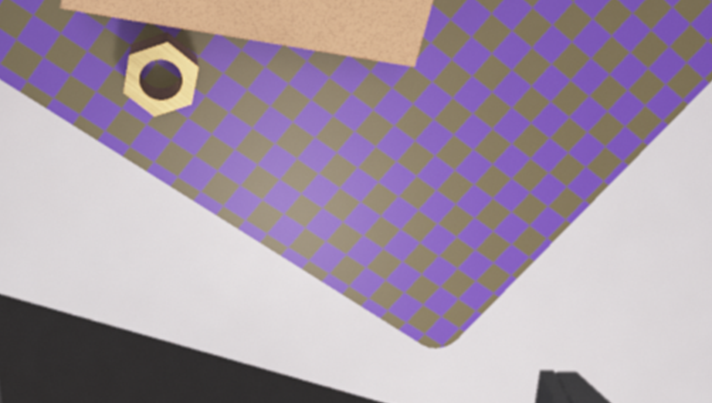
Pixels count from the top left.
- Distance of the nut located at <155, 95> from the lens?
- Roughly 42.6 centimetres from the viewpoint.
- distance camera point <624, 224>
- Approximately 52.6 centimetres.
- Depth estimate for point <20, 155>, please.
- Its depth is about 43.9 centimetres.
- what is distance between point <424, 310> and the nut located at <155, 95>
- Roughly 20.3 centimetres.
